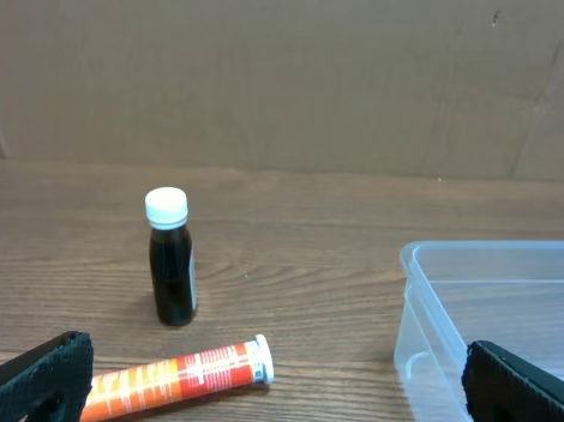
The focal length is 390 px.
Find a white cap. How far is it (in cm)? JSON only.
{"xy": [165, 198], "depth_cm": 28.5}
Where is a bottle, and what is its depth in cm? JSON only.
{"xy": [173, 277], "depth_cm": 30.0}
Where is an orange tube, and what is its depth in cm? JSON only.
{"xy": [144, 387], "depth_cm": 24.7}
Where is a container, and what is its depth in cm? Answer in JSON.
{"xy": [555, 299], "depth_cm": 29.1}
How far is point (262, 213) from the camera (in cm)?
49.8
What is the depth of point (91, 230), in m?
0.448
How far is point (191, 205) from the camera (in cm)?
51.0
